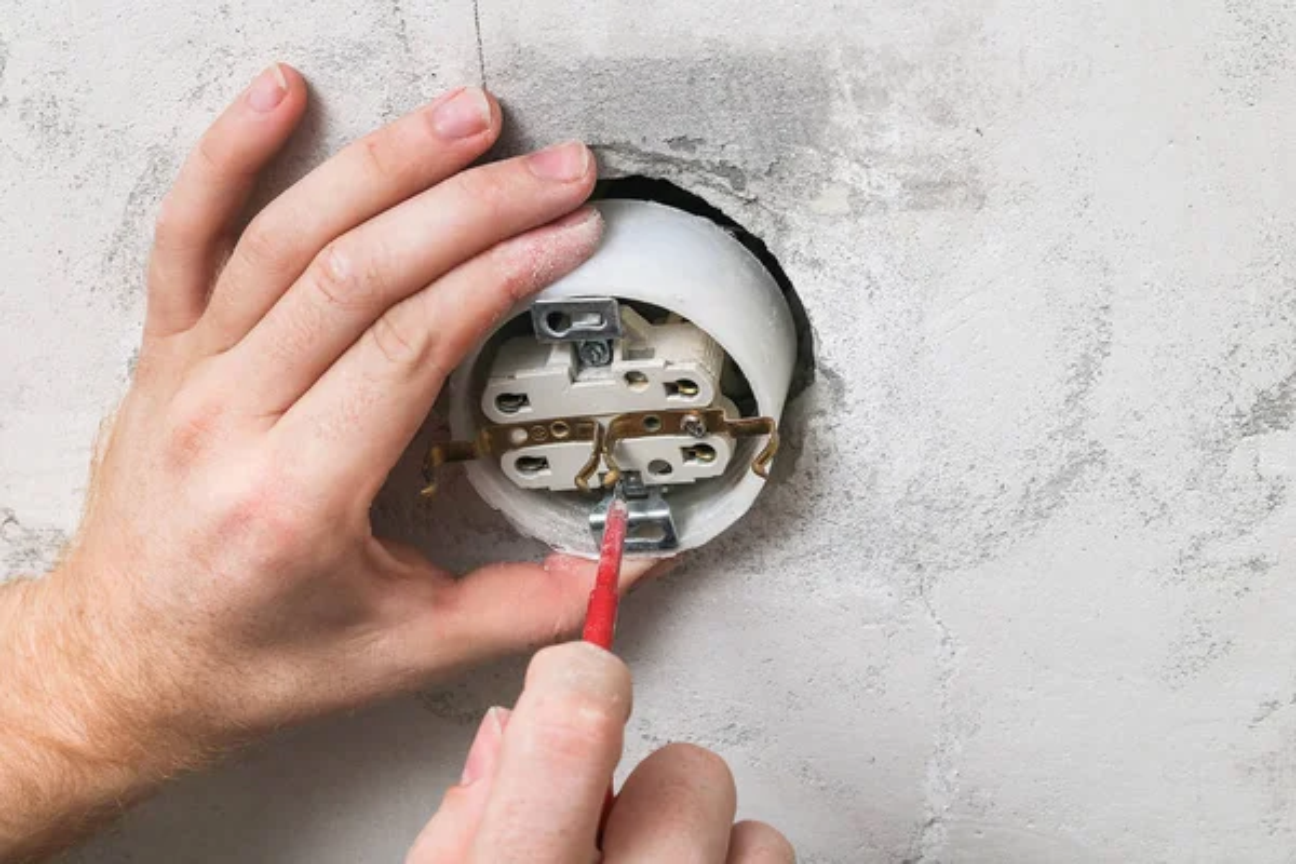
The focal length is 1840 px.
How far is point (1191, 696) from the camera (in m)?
0.441
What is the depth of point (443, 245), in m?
0.355
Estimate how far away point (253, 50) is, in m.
0.373
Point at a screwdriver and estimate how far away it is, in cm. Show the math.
Pixel: (608, 599)
Opposite edges: (599, 845), (616, 487)
Size in the image = sqrt((616 - 599)^2 + (845 - 487)^2) = 358 px
True size: about 7.0 cm
Depth = focal length * true size / size in the image = 1840 * 7.0 / 358 = 36.0 cm
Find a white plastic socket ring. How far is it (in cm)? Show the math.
Pixel: (679, 288)
Opposite edges: (549, 543), (731, 236)
Size in the image = sqrt((731 - 549)^2 + (543 - 236)^2) = 357 px
True size: about 7.3 cm
Depth = focal length * true size / size in the image = 1840 * 7.3 / 357 = 37.6 cm
